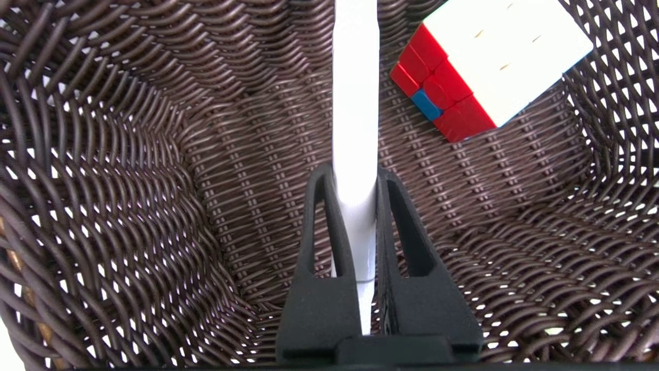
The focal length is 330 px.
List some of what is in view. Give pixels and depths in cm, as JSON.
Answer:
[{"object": "woven floor", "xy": [155, 180], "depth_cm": 16.9}, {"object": "pen", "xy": [356, 102], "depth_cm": 11.2}]

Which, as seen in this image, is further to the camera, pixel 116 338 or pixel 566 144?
pixel 566 144

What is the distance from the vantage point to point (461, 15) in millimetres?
142

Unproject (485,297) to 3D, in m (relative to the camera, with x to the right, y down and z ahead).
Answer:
(0.072, 0.050, 0.151)

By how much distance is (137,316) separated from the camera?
0.130 m

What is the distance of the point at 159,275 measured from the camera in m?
0.147

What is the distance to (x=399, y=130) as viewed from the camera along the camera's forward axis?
20.4 cm

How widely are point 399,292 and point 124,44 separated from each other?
0.472 feet

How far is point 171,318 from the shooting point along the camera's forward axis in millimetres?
145

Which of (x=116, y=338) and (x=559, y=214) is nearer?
(x=116, y=338)

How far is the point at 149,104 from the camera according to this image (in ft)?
0.557

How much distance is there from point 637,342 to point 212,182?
202mm

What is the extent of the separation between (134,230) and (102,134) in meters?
0.044

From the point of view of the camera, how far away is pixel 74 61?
127mm

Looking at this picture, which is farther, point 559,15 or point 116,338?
point 559,15

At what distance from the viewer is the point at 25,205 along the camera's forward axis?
0.107 metres

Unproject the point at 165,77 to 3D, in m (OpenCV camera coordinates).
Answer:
(-0.082, -0.056, 0.166)

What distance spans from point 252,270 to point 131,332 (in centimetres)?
7.8
